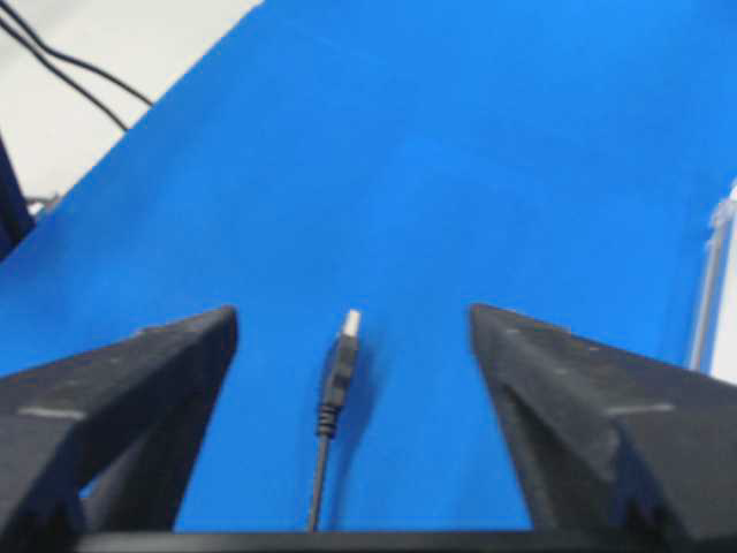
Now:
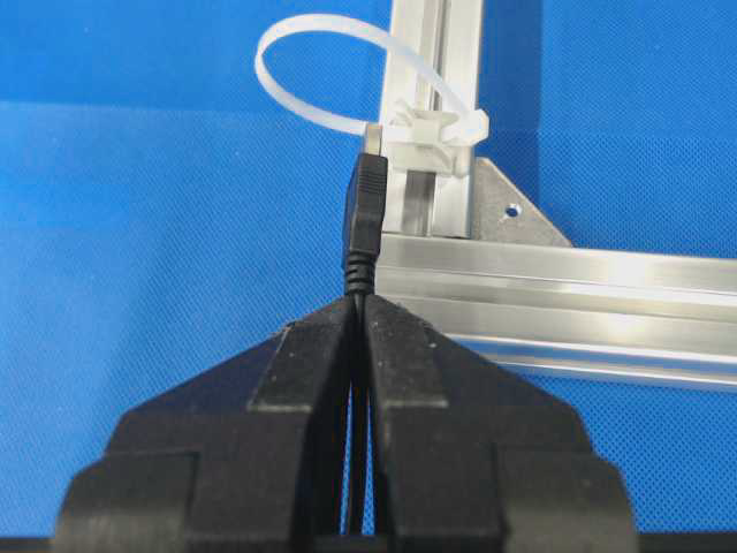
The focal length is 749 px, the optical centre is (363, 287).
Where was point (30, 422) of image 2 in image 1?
out of view
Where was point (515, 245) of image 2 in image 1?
out of view
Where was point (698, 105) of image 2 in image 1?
out of view
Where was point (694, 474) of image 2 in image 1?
out of view
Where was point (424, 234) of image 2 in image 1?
out of view
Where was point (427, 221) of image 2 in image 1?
out of view
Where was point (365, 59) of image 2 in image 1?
out of view
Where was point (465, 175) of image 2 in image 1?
out of view
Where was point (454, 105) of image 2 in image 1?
out of view
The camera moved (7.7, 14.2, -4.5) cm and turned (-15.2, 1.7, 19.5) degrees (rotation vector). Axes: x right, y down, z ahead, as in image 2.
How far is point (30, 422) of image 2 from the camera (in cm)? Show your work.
Same point in image 1: out of view, so can't triangulate
Depth ≈ 22.2 cm
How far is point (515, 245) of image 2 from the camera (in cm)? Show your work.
Same point in image 1: out of view, so can't triangulate
Depth ≈ 20.5 cm
